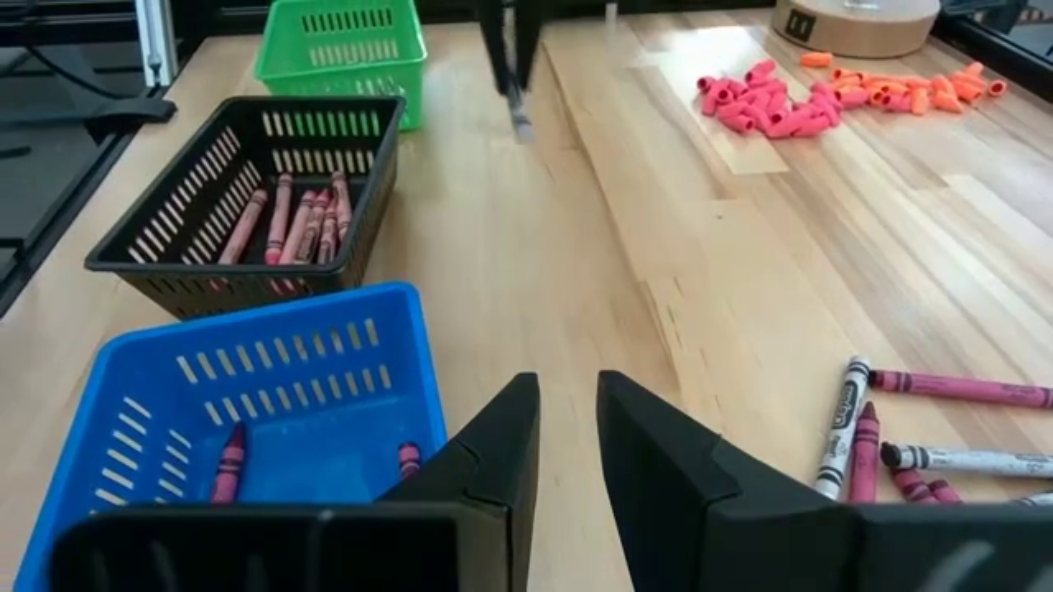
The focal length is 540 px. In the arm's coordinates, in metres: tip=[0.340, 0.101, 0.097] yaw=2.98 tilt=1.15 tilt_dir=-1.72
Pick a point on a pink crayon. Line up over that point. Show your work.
Pink crayon: at (930, 385)
Going straight down, the gripper lands at: (559, 576)
Offset right in the picture ≈ 0.169 m
Offset up in the picture ≈ 0.076 m
Picture right, in the arm's axes = (cos(yaw), sin(yaw)) = (cos(2.98), sin(2.98)) = (-0.987, 0.161)
Picture up, in the arm's axes = (-sin(yaw), cos(yaw)) = (-0.161, -0.987)
Move = offset right × picture right + offset up × picture up = 0.169 × (-0.987, 0.161) + 0.076 × (-0.161, -0.987) = (-0.179, -0.048) m
Goal = tip + move = (0.340, 0.101) + (-0.179, -0.048) = (0.161, 0.053) m
Distance to move = √((-0.179)² + (-0.048)²) = 0.185 m
Lined up before moving (within 0.02 m)? 0.185 ≥ 0.02, so no
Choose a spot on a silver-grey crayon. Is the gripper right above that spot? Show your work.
Silver-grey crayon: at (853, 388)
Going straight down, the gripper lands at: (559, 576)
Offset right in the picture ≈ 0.132 m
Offset up in the picture ≈ 0.073 m
Picture right, in the arm's axes = (cos(yaw), sin(yaw)) = (cos(2.98), sin(2.98)) = (-0.987, 0.161)
Picture up, in the arm's axes = (-sin(yaw), cos(yaw)) = (-0.161, -0.987)
Move = offset right × picture right + offset up × picture up = 0.132 × (-0.987, 0.161) + 0.073 × (-0.161, -0.987) = (-0.142, -0.051) m
Goal = tip + move = (0.340, 0.101) + (-0.142, -0.051) = (0.198, 0.050) m
Distance to move = √((-0.142)² + (-0.051)²) = 0.151 m
Lined up (within 0.02 m)? 0.151 ≥ 0.02, so no
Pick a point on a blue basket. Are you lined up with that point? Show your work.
Blue basket: at (308, 367)
Going straight down, the gripper lands at: (559, 576)
Offset right in the picture ≈ -0.098 m
Offset up in the picture ≈ 0.069 m
Picture right, in the arm's axes = (cos(yaw), sin(yaw)) = (cos(2.98), sin(2.98)) = (-0.987, 0.161)
Picture up, in the arm's axes = (-sin(yaw), cos(yaw)) = (-0.161, -0.987)
Move = offset right × picture right + offset up × picture up = -0.098 × (-0.987, 0.161) + 0.069 × (-0.161, -0.987) = (0.086, -0.084) m
Goal = tip + move = (0.340, 0.101) + (0.086, -0.084) = (0.426, 0.017) m
Distance to move = √(0.086² + (-0.084)²) = 0.120 m
Lined up (within 0.02 m)? 0.120 ≥ 0.02, so no
